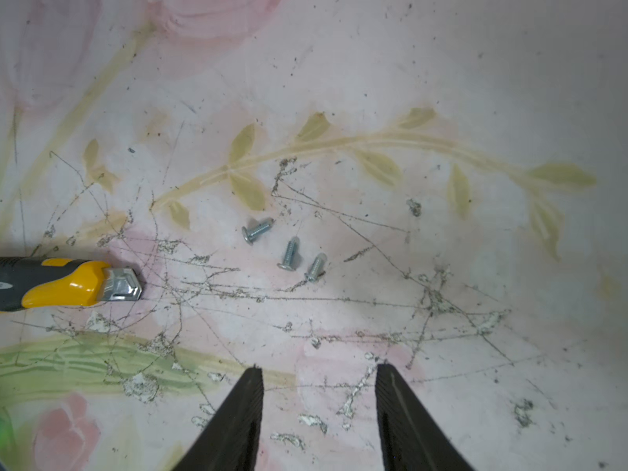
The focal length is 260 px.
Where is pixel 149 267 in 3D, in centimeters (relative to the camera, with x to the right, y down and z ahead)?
(-11.0, 2.0, 17.8)

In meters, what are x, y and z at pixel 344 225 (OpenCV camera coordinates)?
(0.018, -0.006, 0.151)

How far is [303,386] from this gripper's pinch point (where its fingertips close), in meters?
0.072

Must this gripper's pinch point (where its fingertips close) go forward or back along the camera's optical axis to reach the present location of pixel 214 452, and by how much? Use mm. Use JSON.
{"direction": "back", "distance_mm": 33}

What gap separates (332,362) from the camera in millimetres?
155

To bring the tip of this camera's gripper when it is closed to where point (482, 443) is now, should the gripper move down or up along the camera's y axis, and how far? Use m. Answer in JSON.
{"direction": "down", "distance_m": 0.053}

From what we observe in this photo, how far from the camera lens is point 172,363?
0.176 m

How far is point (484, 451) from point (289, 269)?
0.448ft

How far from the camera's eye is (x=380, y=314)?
0.149 m

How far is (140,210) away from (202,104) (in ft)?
0.255

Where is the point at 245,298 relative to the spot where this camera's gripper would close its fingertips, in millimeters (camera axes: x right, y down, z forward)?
(-44, -13, 69)

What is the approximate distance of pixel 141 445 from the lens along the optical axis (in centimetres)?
18.3

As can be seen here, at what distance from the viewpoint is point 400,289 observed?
146 mm

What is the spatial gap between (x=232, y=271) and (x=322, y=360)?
0.073 meters

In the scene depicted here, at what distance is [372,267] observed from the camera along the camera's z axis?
0.149 metres

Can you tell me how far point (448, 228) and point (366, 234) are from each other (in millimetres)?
43

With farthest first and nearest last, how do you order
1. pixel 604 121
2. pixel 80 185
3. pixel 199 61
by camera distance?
pixel 80 185 > pixel 199 61 > pixel 604 121

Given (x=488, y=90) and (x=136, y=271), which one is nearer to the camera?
(x=488, y=90)

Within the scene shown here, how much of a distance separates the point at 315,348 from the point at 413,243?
80mm

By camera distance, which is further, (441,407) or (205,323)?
(205,323)

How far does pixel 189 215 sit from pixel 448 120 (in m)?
0.162

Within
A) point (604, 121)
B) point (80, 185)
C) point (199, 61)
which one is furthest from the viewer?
point (80, 185)

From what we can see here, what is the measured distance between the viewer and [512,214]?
0.439 feet

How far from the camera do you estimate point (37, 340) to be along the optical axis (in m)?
0.199

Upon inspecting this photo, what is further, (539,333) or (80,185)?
(80,185)

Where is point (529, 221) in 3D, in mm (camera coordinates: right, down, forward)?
(109, -7, 133)

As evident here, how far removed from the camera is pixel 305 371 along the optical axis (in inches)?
6.23
